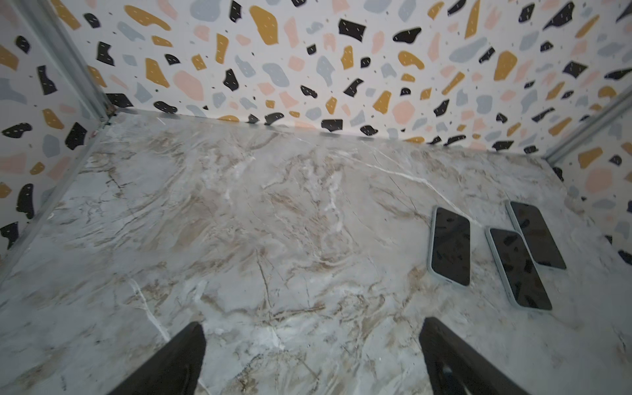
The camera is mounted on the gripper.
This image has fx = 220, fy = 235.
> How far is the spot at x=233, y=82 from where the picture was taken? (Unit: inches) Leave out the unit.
19.0
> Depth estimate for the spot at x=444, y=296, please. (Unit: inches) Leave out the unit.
14.8
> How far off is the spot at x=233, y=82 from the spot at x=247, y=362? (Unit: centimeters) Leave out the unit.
49.1
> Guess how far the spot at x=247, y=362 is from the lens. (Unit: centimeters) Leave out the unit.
29.0
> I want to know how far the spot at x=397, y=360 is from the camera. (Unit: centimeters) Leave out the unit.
31.6
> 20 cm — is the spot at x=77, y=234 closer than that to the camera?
Nope.
